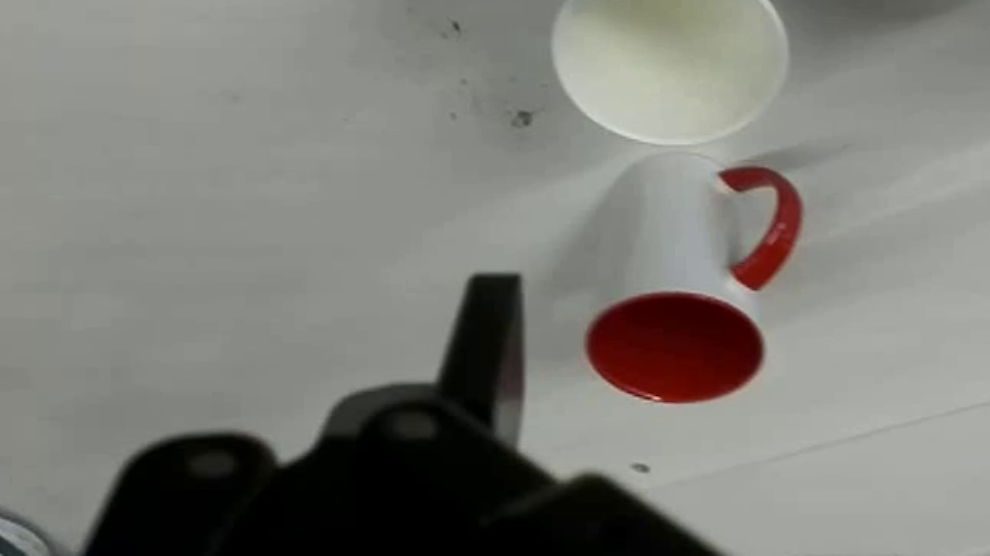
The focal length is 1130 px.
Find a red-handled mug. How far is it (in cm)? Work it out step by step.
Pixel: (673, 332)
Edges: (666, 401), (713, 160)
Apparent span = √((713 - 666)² + (401 - 160)²) = 246 px
Real span ≈ 12.7 cm
Depth = focal length × real span / apparent span = 1130 × 12.7 / 246 = 58.3 cm
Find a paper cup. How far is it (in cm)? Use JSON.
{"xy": [673, 40], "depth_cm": 45.6}
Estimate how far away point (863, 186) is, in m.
0.610
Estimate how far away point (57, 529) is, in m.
0.941
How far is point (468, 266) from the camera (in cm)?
67.4
